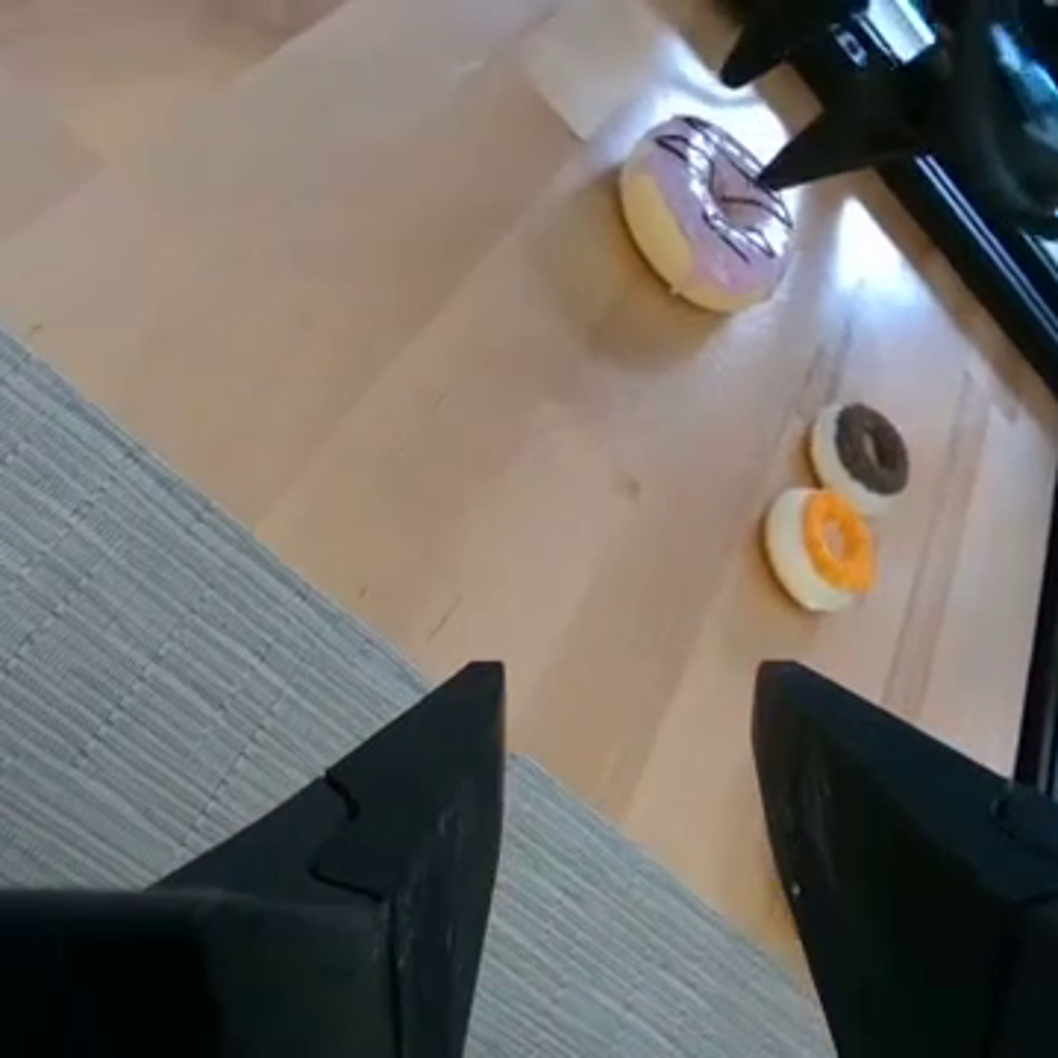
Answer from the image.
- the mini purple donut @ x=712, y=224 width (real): 0.077m
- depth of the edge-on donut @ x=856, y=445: 0.406m
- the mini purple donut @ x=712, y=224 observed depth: 0.369m
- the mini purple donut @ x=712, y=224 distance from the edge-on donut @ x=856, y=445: 0.113m
